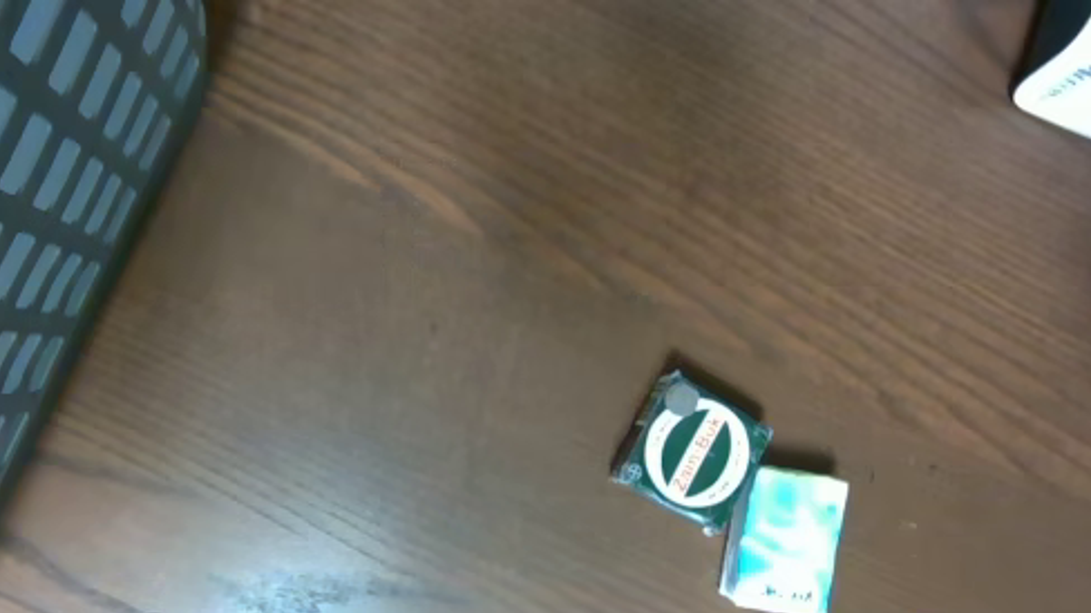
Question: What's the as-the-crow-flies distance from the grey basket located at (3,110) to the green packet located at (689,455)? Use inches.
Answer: Roughly 12.3 in in a straight line.

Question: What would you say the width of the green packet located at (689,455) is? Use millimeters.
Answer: My estimate is 67 mm.

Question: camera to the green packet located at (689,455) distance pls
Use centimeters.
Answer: Somewhere near 37.7 cm.

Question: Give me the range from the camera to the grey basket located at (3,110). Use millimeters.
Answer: About 213 mm.

